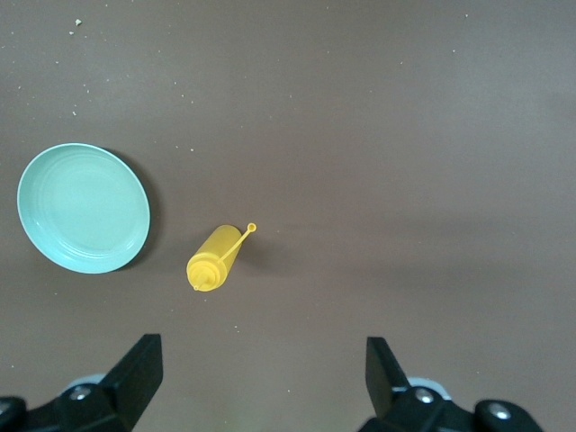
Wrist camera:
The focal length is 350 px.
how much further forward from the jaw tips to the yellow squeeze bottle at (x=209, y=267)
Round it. ~23 centimetres.
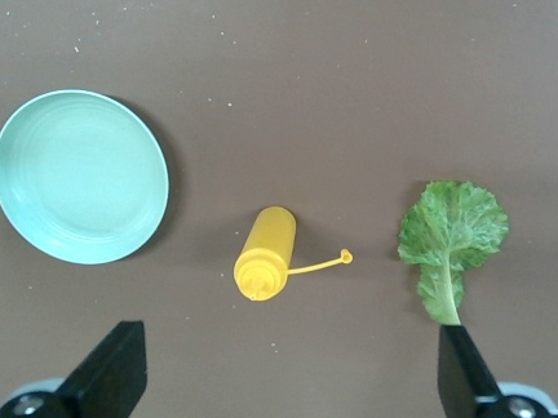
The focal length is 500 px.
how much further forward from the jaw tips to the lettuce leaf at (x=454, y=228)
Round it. ~39 centimetres.
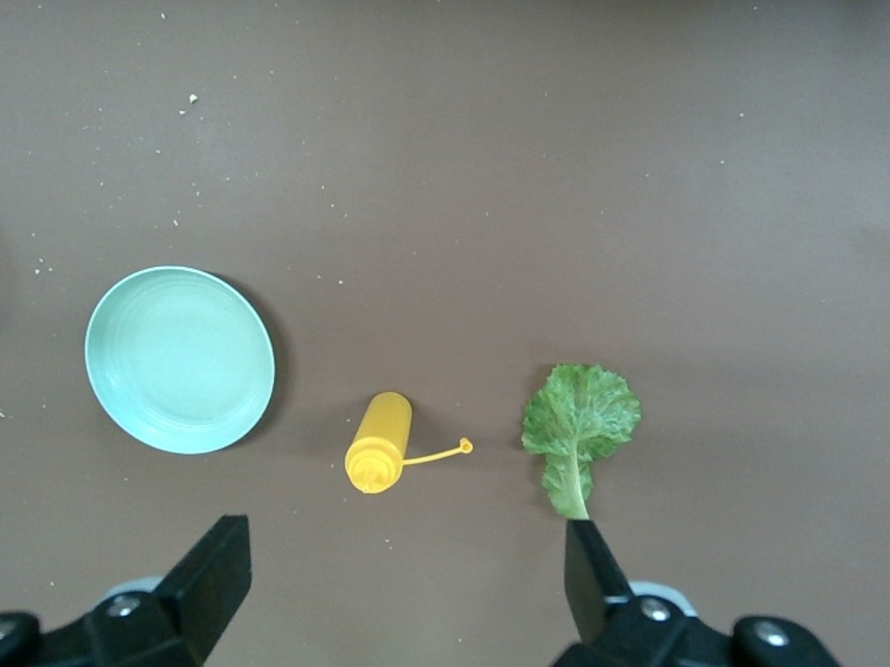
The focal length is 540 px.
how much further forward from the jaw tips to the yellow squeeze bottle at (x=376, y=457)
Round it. ~26 centimetres.
